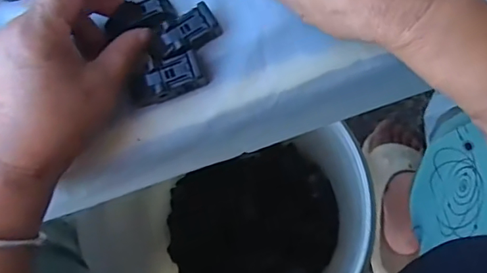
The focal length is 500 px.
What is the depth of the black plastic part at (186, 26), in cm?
33.5
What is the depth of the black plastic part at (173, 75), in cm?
32.4
